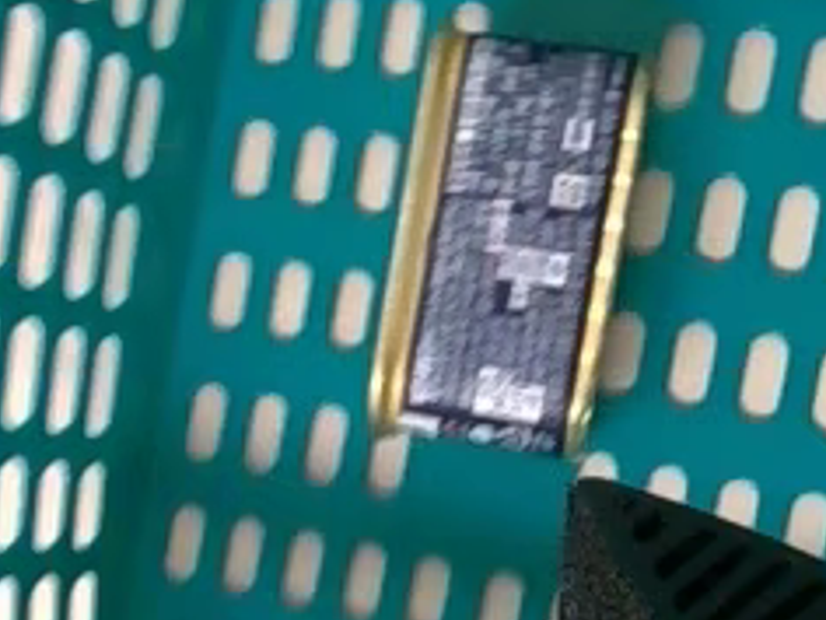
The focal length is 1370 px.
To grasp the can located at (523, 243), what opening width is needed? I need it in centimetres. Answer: 5.1 centimetres
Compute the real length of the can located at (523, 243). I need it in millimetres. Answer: 92 millimetres
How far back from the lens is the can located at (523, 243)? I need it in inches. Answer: 12.4 inches
